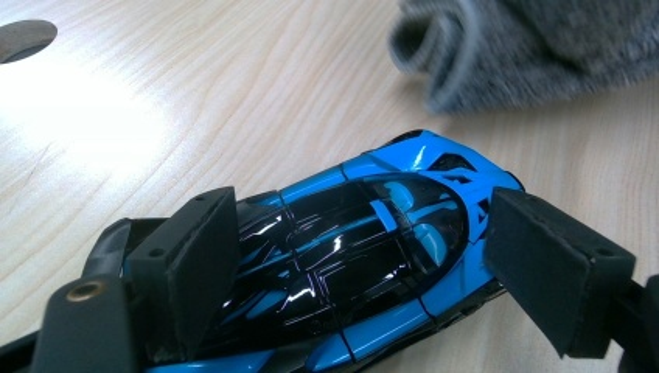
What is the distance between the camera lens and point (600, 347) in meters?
0.062

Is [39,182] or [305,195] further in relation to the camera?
[39,182]

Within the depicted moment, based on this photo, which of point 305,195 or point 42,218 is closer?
point 305,195

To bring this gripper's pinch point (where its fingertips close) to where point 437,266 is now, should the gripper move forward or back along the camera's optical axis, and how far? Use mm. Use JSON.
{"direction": "back", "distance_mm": 21}

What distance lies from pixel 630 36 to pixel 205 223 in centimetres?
16.9

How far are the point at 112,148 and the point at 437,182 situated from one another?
153 millimetres

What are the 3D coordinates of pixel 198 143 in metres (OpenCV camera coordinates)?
(-0.065, -0.021, 0.166)

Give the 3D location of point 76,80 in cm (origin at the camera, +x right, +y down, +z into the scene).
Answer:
(-14.7, -6.2, 19.5)

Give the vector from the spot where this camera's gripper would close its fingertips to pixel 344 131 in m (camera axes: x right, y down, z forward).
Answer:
(-0.002, -0.035, 0.055)

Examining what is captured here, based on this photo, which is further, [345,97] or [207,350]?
[345,97]

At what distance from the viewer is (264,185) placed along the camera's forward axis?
0.497 ft

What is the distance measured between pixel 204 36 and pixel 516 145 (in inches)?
7.69

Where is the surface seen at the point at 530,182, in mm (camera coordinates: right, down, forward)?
(90, -2, 150)

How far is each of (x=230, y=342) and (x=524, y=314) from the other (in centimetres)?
10.1

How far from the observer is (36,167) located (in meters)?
0.159

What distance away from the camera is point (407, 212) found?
10.0 centimetres

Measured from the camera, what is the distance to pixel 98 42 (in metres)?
0.215

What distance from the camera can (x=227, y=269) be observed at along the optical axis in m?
0.083

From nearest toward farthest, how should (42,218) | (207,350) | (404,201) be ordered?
(207,350) → (404,201) → (42,218)

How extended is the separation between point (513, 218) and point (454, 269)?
0.023m

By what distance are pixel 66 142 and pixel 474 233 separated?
7.55 inches

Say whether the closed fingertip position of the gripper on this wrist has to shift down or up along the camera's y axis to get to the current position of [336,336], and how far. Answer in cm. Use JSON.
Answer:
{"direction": "down", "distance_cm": 2.9}

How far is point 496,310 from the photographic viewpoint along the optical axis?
12.0cm

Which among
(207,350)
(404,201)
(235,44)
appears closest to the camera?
(207,350)

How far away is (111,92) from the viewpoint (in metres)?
0.188

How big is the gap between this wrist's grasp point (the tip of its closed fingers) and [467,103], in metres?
0.079

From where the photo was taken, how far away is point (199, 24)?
8.84 inches
